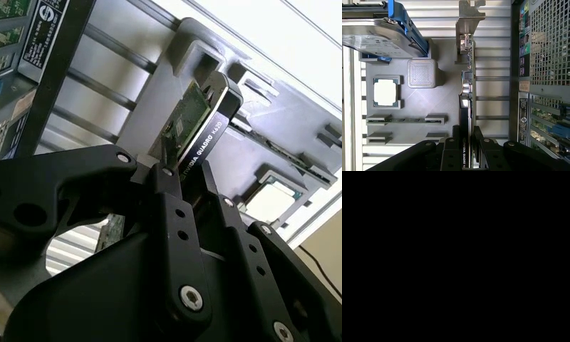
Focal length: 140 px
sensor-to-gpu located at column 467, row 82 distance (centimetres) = 16.0
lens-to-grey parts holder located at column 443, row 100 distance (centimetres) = 27.7
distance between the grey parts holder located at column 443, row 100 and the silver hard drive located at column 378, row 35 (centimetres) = 16.0
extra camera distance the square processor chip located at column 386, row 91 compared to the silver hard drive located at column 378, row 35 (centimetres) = 10.8
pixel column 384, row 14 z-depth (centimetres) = 12.4
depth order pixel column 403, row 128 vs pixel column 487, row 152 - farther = pixel column 403, row 128
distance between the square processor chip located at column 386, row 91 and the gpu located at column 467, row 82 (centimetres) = 17.8
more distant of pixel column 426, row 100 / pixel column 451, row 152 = pixel column 426, row 100
